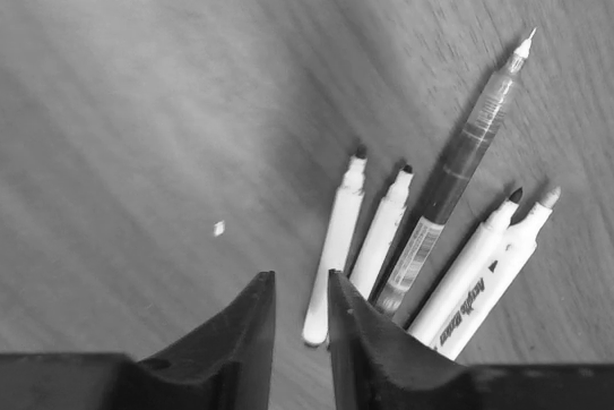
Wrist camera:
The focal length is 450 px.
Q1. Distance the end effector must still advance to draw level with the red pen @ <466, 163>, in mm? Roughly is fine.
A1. 25mm

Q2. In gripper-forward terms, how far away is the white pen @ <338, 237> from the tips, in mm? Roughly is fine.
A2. 17mm

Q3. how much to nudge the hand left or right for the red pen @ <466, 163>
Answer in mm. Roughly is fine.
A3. 53mm to the right

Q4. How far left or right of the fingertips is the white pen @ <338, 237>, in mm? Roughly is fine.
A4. 14mm to the right

